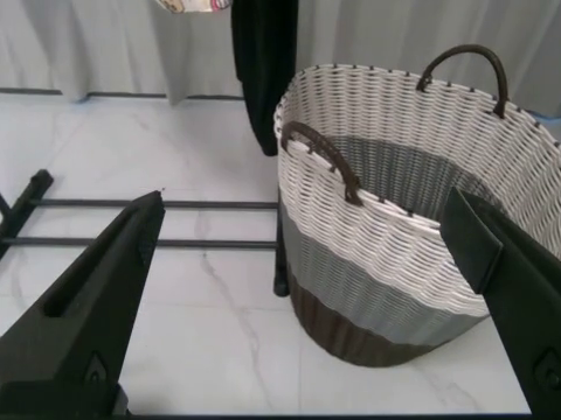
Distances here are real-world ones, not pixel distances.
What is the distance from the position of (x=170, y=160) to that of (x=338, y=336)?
80.7 centimetres

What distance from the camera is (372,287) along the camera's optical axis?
56.2 cm

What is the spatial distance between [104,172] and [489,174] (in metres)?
1.06

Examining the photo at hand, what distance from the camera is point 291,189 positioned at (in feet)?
1.85

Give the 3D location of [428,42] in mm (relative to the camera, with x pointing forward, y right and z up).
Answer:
(1285, 500, 568)

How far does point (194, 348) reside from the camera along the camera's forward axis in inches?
31.45

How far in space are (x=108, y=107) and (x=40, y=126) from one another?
243 millimetres

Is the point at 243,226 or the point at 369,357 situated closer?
the point at 369,357

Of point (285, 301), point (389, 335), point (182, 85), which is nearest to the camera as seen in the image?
point (389, 335)

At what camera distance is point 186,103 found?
1485mm

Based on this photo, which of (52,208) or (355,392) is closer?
(355,392)

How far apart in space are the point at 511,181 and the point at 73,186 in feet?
3.70

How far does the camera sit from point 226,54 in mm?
1389

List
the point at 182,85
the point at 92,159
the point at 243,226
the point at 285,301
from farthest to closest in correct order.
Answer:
1. the point at 182,85
2. the point at 92,159
3. the point at 243,226
4. the point at 285,301

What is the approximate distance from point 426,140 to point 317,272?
334 millimetres

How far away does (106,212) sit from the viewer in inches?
41.38

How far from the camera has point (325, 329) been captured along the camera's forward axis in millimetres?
737

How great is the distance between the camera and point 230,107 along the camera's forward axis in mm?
1472

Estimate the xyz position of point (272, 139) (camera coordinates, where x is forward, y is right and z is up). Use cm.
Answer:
(71.1, -1.4, 13.2)

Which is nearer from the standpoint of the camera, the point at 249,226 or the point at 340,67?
the point at 340,67

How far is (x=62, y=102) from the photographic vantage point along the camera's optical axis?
1455 mm

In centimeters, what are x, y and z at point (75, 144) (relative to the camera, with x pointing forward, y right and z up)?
(128.0, -70.0, 22.5)

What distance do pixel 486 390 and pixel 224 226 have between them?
2.298 feet
